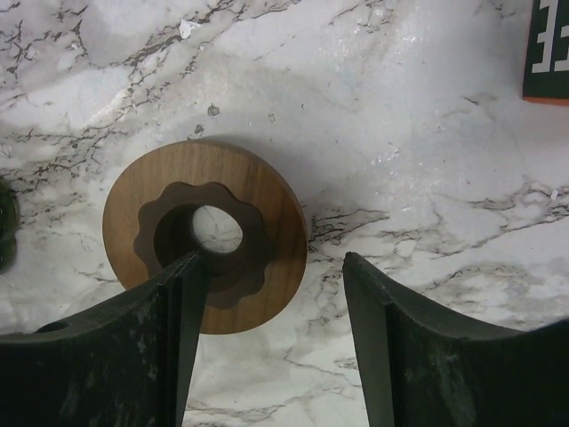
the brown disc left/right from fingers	left by 1.3in
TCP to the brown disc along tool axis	1.3in
